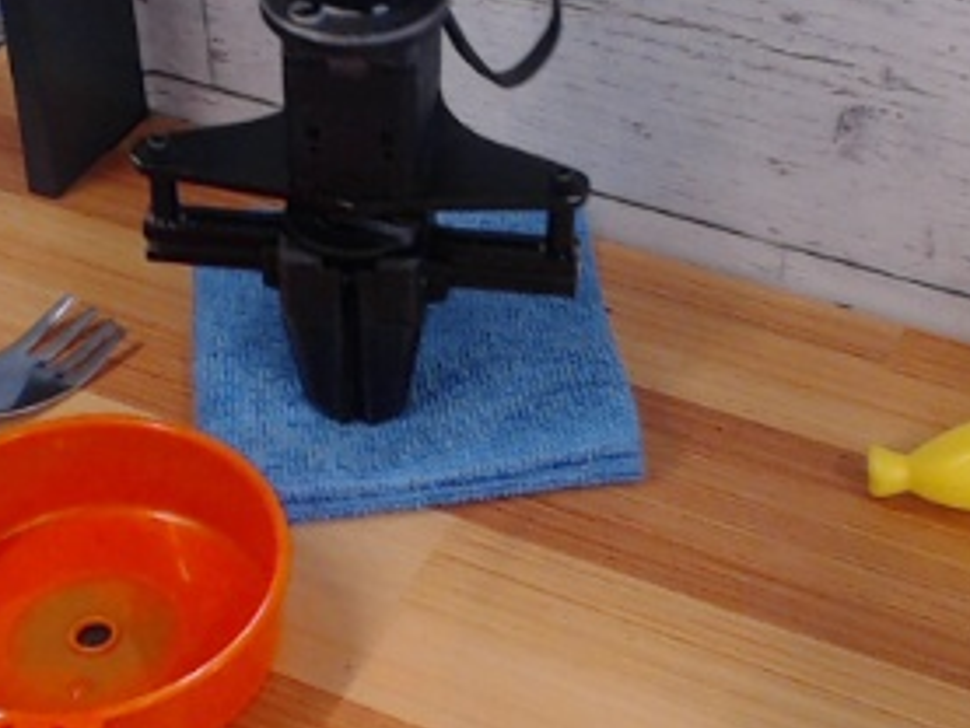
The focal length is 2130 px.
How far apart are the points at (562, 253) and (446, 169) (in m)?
0.033
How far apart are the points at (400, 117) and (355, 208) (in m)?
0.025
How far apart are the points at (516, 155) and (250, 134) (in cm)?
6.1
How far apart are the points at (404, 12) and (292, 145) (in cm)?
4.3
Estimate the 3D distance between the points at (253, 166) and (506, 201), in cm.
5.8
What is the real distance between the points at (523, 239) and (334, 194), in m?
0.047
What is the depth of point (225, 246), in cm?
49.6
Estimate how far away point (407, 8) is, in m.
0.442
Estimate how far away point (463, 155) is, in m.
0.483
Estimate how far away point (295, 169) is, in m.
0.471
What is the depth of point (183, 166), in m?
0.480
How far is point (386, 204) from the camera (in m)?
0.473
